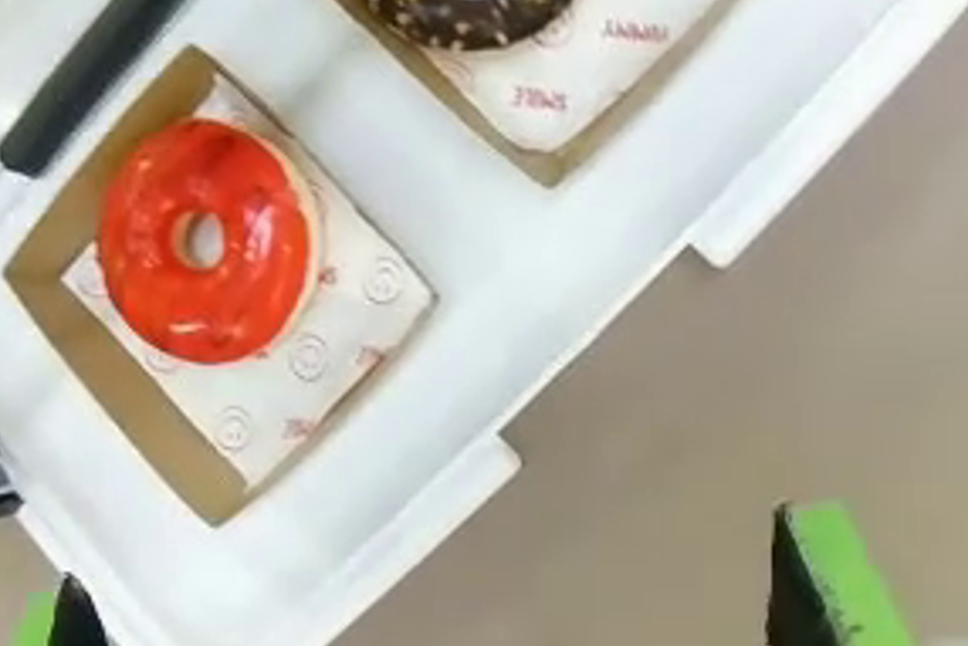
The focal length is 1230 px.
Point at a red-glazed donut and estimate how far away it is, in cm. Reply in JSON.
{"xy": [201, 306], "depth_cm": 46.3}
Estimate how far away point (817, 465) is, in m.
0.418
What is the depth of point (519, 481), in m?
0.456
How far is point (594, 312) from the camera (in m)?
0.439
